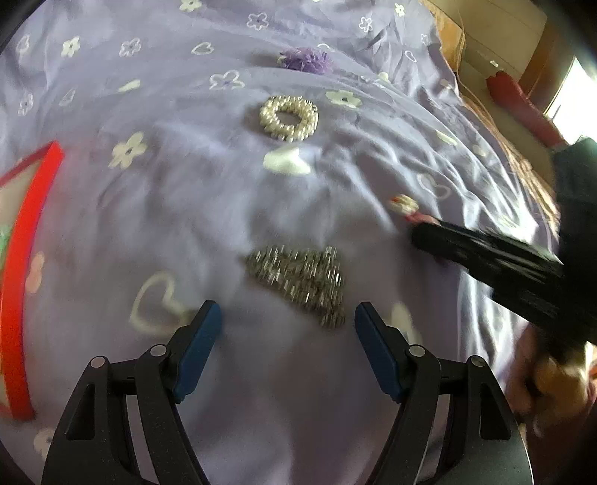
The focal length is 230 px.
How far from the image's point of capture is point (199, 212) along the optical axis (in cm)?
14.5

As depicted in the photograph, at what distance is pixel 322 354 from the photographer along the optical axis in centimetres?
11.1

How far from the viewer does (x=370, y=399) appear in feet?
0.311

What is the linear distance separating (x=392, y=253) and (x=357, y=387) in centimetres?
8.8

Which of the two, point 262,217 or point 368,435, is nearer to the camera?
point 368,435

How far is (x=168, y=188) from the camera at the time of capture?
150 mm

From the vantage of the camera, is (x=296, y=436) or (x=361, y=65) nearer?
(x=296, y=436)

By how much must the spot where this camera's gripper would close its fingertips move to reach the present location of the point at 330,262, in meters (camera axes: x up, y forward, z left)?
(0.025, 0.009, -0.026)

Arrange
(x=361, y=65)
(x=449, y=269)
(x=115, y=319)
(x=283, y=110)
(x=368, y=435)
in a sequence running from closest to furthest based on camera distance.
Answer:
(x=368, y=435) → (x=115, y=319) → (x=449, y=269) → (x=283, y=110) → (x=361, y=65)

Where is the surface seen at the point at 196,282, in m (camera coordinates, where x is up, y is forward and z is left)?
(-0.021, 0.123, 0.053)

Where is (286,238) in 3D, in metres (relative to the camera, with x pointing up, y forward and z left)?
(0.005, 0.145, 0.001)

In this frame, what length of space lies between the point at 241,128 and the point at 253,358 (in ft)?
0.599

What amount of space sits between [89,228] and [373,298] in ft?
0.685

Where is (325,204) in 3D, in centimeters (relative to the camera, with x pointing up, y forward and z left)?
(2.9, 16.0, -2.6)

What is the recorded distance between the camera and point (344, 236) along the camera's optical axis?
5.88 inches

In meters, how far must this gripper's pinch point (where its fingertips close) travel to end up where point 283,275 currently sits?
0.018

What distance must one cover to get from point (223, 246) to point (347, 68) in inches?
15.62

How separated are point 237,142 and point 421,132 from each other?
0.751 feet

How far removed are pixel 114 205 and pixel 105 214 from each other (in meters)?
0.011

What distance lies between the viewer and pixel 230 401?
0.293 feet

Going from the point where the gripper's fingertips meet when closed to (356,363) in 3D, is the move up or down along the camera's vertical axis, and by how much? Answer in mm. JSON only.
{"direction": "down", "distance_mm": 27}

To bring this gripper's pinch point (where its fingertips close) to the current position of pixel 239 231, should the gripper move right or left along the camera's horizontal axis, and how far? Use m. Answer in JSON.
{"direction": "left", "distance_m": 0.031}

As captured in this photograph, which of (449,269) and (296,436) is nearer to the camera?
(296,436)

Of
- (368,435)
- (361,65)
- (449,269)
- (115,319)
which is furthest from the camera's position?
(361,65)

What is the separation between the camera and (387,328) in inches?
3.50

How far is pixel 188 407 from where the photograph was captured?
0.084 metres

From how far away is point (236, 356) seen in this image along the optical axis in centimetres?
10.4
